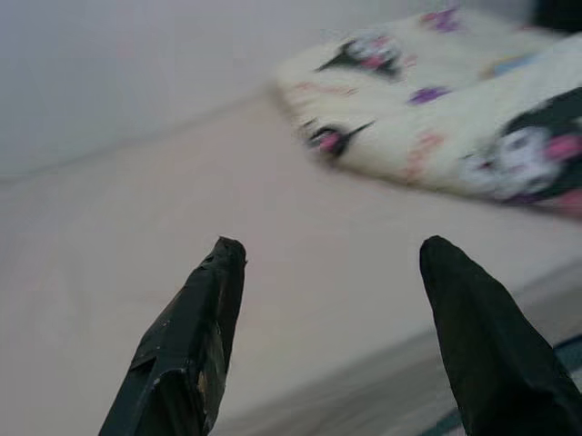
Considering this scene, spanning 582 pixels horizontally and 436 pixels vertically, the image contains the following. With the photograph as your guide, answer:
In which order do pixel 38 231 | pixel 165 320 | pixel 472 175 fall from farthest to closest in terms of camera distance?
1. pixel 38 231
2. pixel 472 175
3. pixel 165 320

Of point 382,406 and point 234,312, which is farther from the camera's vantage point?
point 382,406

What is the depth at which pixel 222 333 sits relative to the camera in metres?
0.08

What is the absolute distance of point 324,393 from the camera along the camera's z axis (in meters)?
0.46

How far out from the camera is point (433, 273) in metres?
0.10

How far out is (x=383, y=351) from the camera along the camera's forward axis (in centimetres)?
47.2

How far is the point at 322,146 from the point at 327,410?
46.2cm

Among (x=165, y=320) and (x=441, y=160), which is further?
(x=441, y=160)

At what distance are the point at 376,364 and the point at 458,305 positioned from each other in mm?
426

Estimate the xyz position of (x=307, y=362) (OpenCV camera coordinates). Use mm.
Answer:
(16, 184, 476)

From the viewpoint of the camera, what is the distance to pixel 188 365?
6.2cm

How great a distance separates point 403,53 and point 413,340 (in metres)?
0.76

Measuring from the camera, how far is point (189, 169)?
0.87 m

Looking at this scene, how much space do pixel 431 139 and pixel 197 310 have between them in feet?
2.01

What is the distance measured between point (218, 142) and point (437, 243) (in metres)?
0.89

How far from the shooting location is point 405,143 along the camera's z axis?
0.63 metres

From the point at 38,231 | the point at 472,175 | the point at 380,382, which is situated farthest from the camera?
the point at 38,231

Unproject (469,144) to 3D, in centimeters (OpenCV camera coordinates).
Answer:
(27.3, -11.6, 58.0)

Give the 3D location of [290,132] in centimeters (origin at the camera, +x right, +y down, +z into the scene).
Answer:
(-1.0, -20.9, 89.5)

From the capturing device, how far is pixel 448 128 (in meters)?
0.61

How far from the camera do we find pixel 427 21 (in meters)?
1.02

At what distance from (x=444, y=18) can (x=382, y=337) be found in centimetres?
92.7
